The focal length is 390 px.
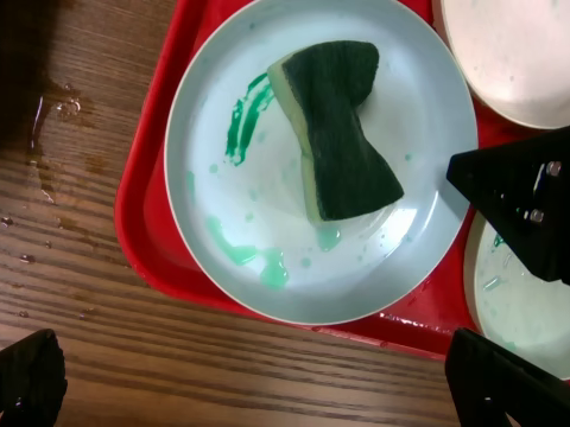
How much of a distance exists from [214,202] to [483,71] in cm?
19.2

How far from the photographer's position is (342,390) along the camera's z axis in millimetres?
261

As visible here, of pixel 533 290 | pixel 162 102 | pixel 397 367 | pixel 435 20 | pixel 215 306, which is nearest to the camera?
pixel 162 102

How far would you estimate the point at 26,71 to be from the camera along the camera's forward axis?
0.178 m

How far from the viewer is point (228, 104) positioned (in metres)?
0.209

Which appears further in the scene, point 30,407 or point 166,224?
point 166,224

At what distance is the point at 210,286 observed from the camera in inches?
8.55

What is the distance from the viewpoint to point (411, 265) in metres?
0.246

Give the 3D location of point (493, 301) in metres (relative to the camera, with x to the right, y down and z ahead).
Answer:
(0.149, 0.064, 0.287)

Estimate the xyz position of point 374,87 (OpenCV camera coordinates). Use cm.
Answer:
(5.3, -7.5, 23.4)

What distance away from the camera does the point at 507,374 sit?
76 millimetres

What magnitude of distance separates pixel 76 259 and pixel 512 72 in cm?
29.2

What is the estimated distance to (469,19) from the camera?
24.6 centimetres

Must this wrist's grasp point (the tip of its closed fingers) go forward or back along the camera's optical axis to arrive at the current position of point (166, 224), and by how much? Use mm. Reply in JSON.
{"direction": "forward", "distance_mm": 114}

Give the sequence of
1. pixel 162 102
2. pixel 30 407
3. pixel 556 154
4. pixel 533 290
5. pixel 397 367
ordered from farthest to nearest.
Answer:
1. pixel 533 290
2. pixel 397 367
3. pixel 162 102
4. pixel 556 154
5. pixel 30 407

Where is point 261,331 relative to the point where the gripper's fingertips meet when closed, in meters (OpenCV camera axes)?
(-0.006, 0.039, 0.142)

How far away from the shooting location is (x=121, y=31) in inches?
7.46

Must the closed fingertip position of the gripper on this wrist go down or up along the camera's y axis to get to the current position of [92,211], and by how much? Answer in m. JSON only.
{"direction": "up", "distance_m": 0.035}

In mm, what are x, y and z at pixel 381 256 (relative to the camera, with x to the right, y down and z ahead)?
(61, 28, 250)

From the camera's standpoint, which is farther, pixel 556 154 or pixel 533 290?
pixel 533 290

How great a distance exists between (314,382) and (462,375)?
178mm

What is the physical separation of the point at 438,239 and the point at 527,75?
12.7cm

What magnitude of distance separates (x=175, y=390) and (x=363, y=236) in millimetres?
148

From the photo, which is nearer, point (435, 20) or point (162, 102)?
point (162, 102)

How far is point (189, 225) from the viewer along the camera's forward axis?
207 millimetres

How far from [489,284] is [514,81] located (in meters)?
0.139

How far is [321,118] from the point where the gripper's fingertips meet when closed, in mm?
135
